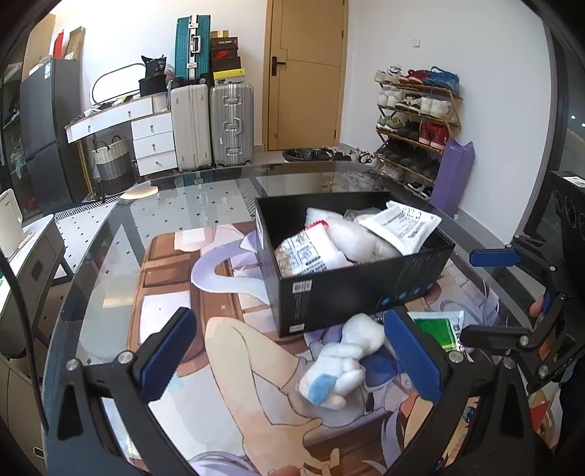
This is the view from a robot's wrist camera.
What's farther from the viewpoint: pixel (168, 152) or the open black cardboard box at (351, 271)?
pixel (168, 152)

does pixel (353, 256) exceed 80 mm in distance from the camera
yes

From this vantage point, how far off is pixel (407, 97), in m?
1.224 m

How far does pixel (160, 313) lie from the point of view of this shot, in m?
0.187 m

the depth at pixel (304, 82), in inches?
76.0 in

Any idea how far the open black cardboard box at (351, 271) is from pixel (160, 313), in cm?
18.1 cm

